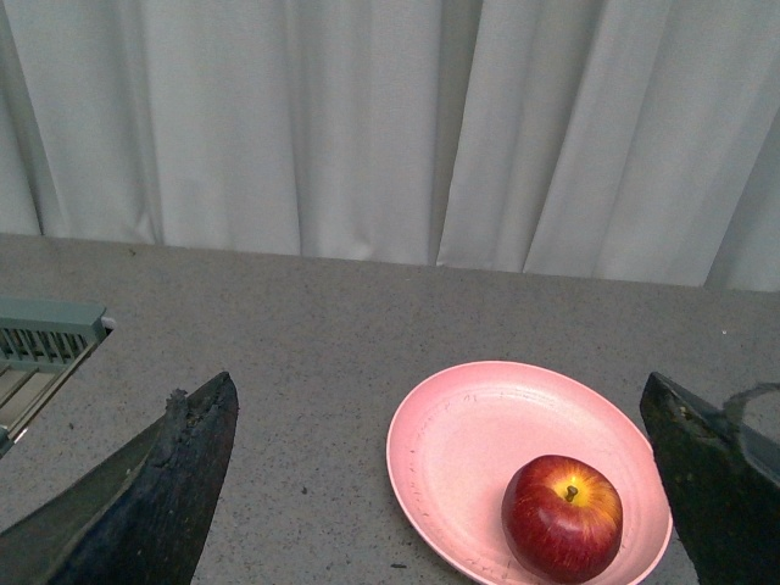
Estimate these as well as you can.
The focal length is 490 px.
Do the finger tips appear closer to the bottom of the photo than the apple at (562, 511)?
No.
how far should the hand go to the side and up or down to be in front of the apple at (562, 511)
Right: 9.9 centimeters, then down: 20.1 centimeters.
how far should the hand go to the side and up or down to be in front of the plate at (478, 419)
Right: 7.4 centimeters, then down: 26.0 centimeters.
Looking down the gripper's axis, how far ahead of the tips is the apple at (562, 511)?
Around 11.8 centimeters.
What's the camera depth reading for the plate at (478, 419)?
Around 45.8 centimeters.
